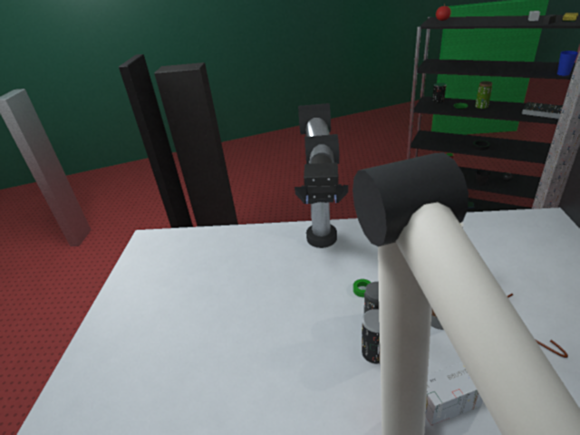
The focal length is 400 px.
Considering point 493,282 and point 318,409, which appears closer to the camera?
point 493,282

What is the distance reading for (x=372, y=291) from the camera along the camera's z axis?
97.3 cm

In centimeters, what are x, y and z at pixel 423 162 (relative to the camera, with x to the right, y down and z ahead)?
(11.9, -4.9, 35.7)

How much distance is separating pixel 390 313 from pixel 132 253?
1.158m

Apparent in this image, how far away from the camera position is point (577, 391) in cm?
84.7

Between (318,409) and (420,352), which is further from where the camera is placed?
(318,409)

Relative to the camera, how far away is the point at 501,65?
2.304 meters

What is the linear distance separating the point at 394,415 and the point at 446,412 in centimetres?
39.1

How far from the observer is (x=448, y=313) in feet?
1.029

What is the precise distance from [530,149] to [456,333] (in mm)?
2580

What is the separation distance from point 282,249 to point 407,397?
874 millimetres

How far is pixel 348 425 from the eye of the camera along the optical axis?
83.3 cm

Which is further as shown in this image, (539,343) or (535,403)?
(539,343)

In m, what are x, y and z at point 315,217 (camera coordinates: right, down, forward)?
(0.081, -0.001, 1.265)

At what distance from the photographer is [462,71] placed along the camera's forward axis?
7.509ft

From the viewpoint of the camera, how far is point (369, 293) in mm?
969

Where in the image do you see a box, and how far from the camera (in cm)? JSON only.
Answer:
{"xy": [450, 394], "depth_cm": 78.9}

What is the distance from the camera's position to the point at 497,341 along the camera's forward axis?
288 millimetres
